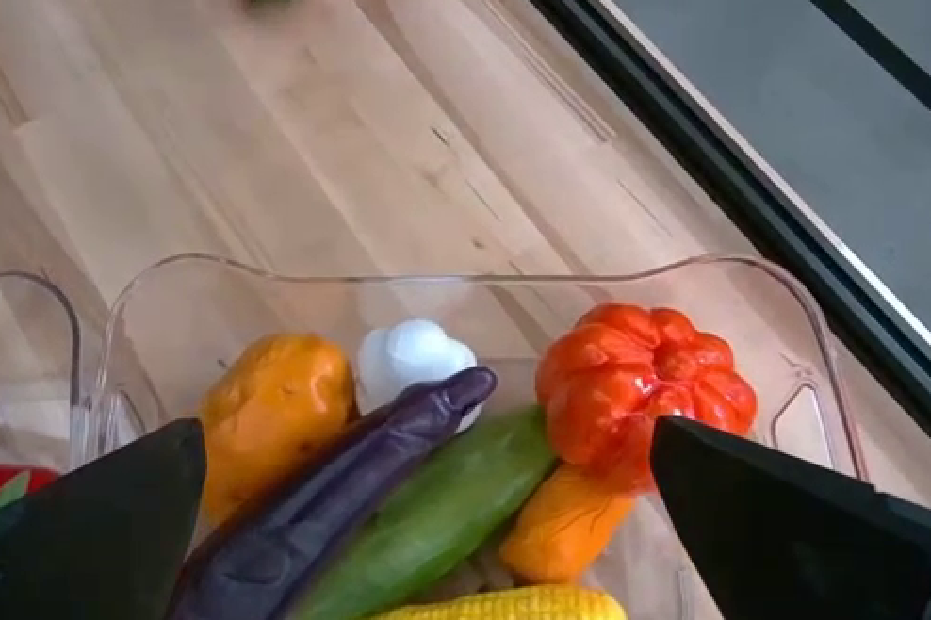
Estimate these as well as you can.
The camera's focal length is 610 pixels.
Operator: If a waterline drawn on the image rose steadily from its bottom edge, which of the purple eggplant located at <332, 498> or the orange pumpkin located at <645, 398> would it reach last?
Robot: The orange pumpkin
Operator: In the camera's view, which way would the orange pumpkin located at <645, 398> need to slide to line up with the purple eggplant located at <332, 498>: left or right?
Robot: Left
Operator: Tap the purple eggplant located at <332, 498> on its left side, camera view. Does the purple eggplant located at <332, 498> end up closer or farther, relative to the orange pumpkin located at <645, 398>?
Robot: Closer
